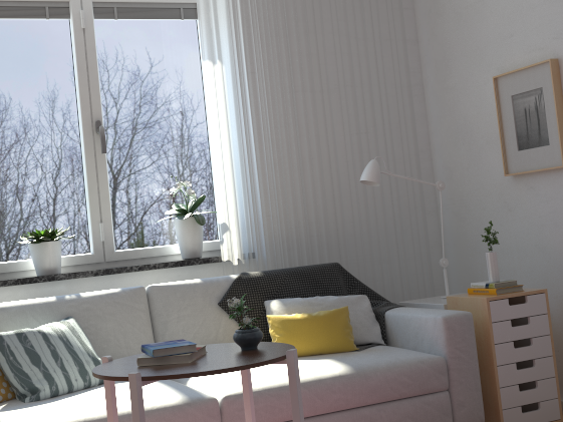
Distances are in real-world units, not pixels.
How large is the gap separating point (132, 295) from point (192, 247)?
0.62 m

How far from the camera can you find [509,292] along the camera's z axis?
4.14m

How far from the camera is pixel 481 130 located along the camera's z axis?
4.86 metres

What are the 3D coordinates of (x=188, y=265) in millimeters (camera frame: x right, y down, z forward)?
(-480, 277, 4565)

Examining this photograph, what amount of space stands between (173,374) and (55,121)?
2.53m

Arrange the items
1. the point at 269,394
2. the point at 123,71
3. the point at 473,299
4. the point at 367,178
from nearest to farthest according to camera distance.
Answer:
the point at 269,394
the point at 473,299
the point at 367,178
the point at 123,71

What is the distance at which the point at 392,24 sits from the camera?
513cm

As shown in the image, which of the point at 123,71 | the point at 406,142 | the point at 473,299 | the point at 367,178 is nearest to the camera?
the point at 473,299

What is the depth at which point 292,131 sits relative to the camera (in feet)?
15.8

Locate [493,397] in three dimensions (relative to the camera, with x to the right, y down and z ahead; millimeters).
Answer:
(943, 831, 4043)

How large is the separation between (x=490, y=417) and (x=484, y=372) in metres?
0.20

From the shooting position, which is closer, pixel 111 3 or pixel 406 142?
pixel 111 3

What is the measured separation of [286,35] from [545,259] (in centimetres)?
179

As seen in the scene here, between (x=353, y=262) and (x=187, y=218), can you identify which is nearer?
(x=187, y=218)

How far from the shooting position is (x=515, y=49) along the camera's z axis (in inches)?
179

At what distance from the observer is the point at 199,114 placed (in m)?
4.95

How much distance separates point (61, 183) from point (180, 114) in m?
0.77

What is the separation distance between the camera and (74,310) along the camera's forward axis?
3978 mm

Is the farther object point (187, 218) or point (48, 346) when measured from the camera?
point (187, 218)

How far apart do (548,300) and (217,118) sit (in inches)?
73.5

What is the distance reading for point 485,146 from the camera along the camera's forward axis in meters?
4.84

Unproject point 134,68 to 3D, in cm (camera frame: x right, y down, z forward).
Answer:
(-80, -78, 481)

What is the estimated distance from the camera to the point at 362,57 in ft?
16.6
